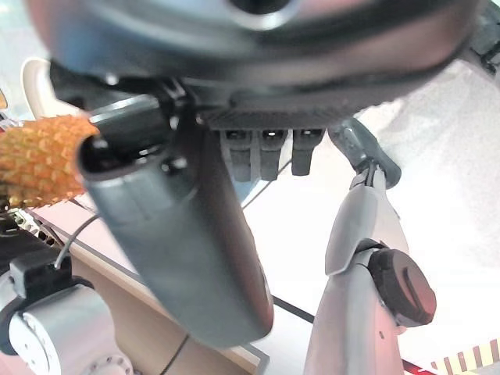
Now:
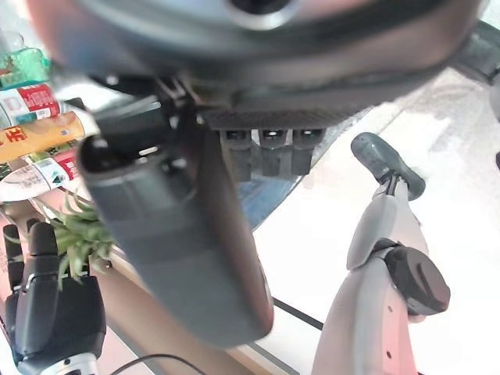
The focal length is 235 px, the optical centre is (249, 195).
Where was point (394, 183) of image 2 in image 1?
[372, 173]
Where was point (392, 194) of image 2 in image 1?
[371, 184]
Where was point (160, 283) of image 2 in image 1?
on the gripper
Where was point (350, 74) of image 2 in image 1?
on the gripper
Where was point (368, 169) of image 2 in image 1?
[345, 156]
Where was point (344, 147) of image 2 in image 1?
hidden
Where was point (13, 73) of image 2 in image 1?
out of view
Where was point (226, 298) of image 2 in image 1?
on the gripper
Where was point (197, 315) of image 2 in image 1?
on the gripper
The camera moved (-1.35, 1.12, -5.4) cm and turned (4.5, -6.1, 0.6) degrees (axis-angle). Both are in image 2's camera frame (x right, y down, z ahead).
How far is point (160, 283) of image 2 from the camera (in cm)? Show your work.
Same point in image 1: it moves with the camera, so can't triangulate
Depth by eye ≈ 6.2 cm
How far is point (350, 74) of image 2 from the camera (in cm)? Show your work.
Same point in image 1: it moves with the camera, so can't triangulate
Depth by eye ≈ 4.9 cm
